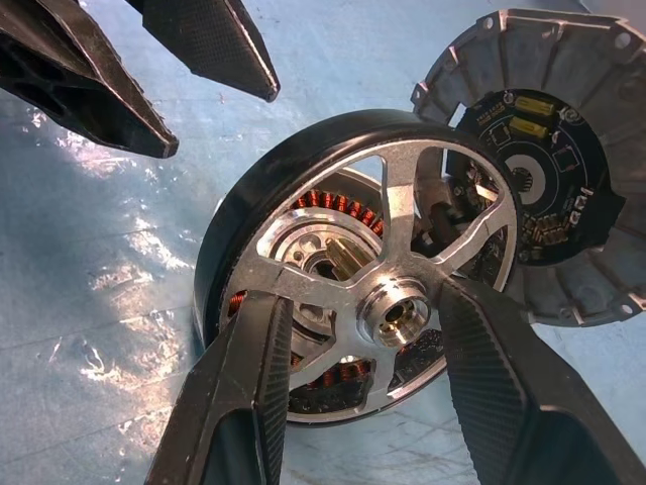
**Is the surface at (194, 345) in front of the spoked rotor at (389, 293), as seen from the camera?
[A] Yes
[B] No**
B

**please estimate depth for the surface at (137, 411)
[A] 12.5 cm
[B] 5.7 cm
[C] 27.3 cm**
A

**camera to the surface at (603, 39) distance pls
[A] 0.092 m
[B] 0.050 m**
A

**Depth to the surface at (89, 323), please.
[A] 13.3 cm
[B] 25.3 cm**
A

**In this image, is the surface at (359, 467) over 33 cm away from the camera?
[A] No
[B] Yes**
A

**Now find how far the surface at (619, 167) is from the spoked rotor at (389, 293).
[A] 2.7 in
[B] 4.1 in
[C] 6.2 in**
A

